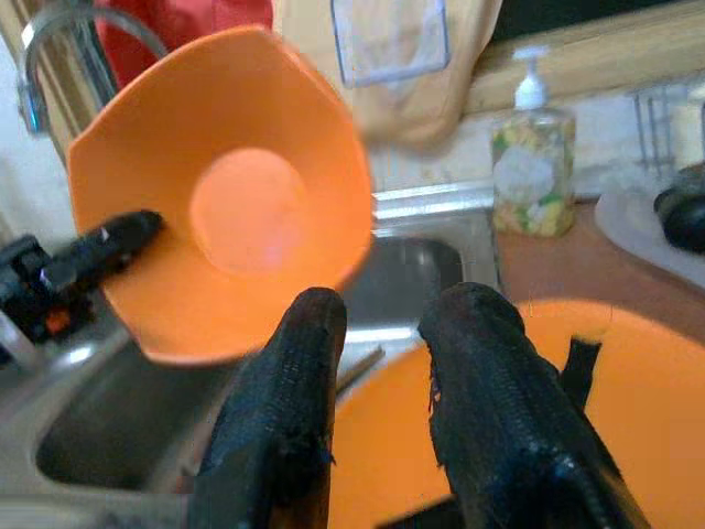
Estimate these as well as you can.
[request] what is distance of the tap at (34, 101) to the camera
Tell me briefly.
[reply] About 19.4 inches from the camera.
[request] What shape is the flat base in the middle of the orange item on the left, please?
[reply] Round
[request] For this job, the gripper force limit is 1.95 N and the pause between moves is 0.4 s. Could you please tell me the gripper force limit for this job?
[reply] The gripper force limit is 1.95 N.
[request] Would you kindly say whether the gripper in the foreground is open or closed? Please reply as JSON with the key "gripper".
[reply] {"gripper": "open"}
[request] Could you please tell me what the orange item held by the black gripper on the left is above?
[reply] The metal sink
